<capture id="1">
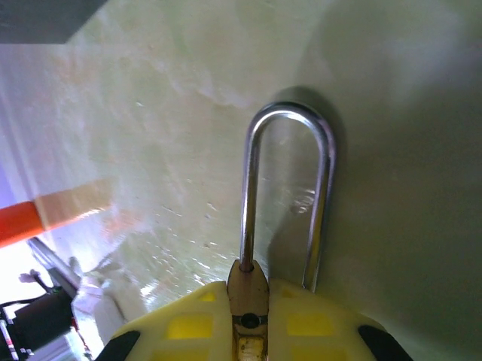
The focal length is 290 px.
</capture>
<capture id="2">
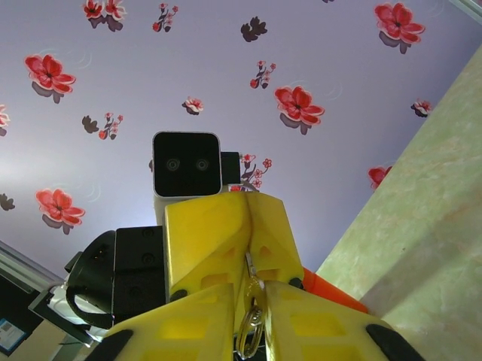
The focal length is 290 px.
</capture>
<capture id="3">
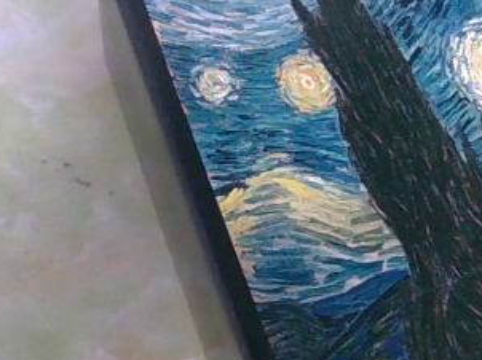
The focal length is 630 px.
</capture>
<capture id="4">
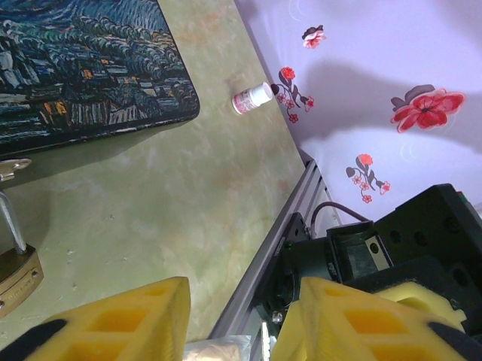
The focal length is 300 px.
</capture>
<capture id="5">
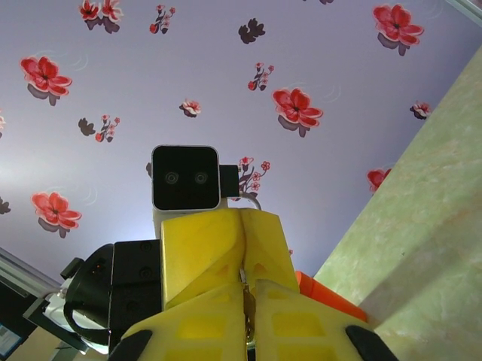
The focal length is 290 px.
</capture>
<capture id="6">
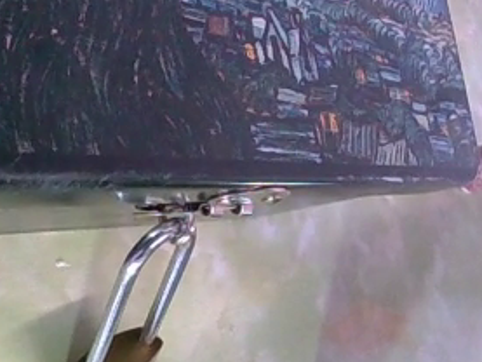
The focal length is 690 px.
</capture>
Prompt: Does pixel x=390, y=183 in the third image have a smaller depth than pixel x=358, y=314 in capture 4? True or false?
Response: false

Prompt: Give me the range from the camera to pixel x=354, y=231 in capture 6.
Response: about 34.6 centimetres

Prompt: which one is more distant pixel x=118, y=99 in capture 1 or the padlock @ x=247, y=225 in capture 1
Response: pixel x=118, y=99 in capture 1

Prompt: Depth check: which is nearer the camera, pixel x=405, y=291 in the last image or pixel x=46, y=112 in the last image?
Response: pixel x=46, y=112 in the last image

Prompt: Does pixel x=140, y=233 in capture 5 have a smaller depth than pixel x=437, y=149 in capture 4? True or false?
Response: false

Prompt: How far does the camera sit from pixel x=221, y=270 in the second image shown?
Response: about 9.7 centimetres

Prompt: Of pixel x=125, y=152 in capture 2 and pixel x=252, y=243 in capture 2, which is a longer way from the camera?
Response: pixel x=125, y=152 in capture 2

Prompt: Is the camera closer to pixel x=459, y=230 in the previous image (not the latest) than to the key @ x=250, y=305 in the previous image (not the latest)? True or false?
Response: false

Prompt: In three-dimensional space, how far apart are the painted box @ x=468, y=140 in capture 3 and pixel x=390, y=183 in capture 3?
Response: about 2.4 centimetres

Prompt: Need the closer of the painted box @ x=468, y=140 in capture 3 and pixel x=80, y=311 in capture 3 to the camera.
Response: the painted box @ x=468, y=140 in capture 3

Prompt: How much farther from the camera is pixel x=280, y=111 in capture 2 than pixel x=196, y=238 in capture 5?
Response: 55.1 centimetres

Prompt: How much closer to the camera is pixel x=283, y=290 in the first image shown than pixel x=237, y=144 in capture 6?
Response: 5.1 centimetres

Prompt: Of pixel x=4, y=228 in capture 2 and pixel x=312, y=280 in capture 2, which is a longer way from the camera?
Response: pixel x=4, y=228 in capture 2

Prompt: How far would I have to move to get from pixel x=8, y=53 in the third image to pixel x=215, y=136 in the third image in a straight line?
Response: about 12.5 centimetres

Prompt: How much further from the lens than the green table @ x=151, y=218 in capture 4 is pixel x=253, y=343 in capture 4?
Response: about 6.9 centimetres

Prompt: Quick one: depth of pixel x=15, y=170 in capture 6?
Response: about 9.0 centimetres

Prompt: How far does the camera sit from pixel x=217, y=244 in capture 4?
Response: about 30.3 centimetres

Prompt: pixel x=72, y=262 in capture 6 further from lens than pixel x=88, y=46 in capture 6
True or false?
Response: true

